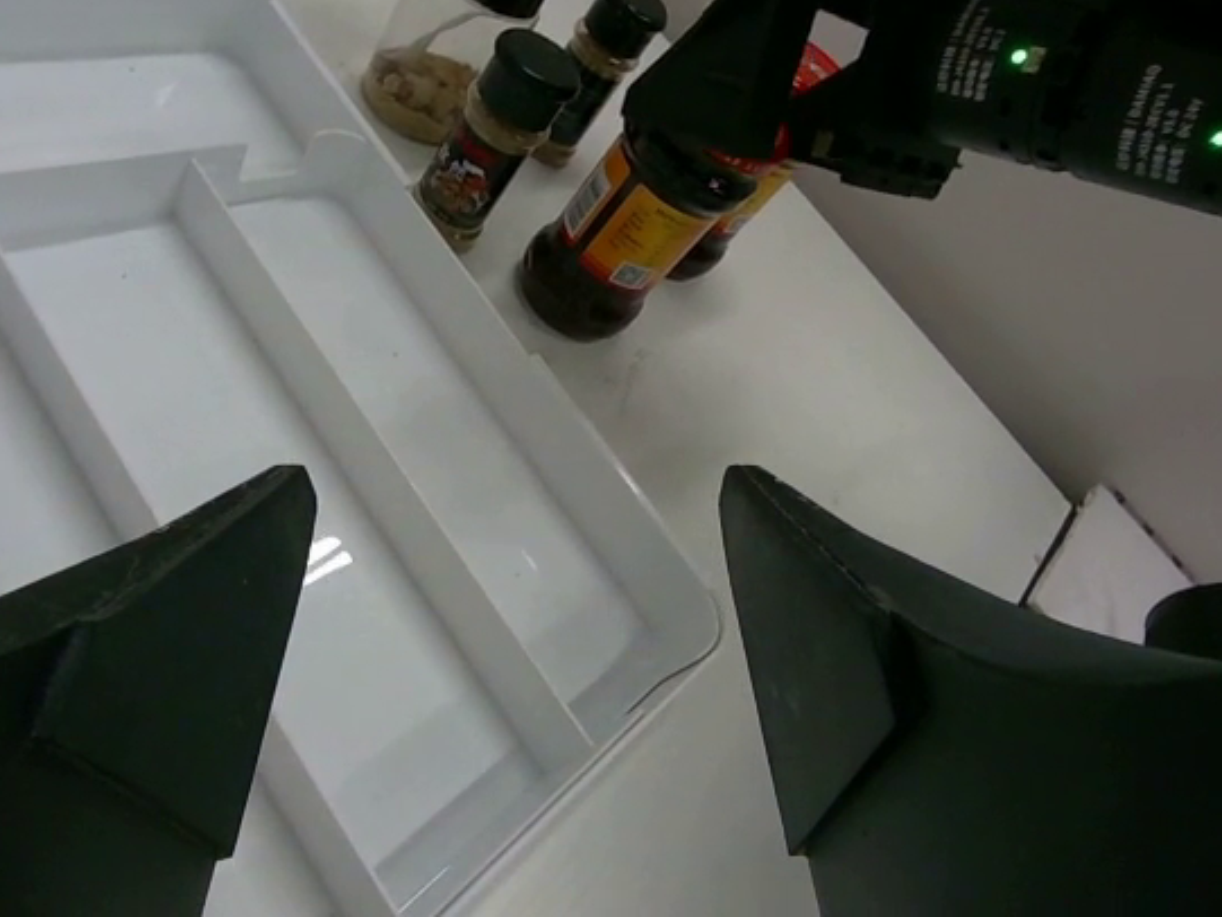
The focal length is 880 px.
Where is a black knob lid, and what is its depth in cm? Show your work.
Pixel: (529, 75)
Edges: (509, 122), (549, 41)
Size in pixels = sqrt((549 - 509)^2 + (122 - 41)^2) = 90 px
Physical size ≈ 4.0 cm
Depth = focal length * physical size / size in pixels = 880 * 4.0 / 90 = 39.1 cm
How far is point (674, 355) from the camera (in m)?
0.480
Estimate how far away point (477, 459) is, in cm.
36.5
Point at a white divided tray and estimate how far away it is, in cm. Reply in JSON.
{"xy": [143, 274], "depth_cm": 33.1}
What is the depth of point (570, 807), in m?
0.307
